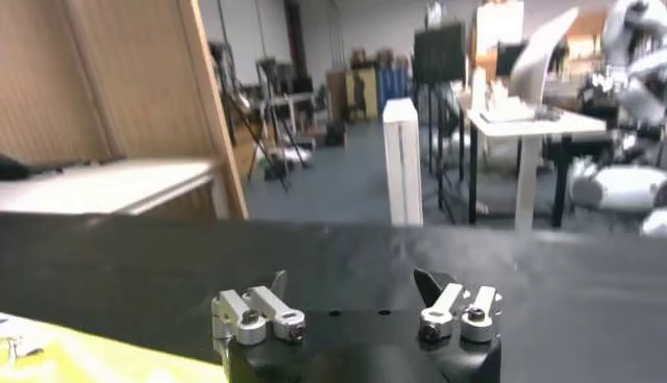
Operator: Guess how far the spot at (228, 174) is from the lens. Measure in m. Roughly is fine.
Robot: 1.3
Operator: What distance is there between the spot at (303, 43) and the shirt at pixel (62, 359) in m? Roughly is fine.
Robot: 6.6
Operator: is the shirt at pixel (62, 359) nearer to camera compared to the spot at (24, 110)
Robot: Yes
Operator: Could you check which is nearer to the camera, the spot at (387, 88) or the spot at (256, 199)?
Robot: spot at (256, 199)
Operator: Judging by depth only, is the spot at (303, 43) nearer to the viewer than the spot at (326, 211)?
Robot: No
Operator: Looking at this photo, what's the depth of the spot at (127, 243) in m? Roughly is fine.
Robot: 0.6
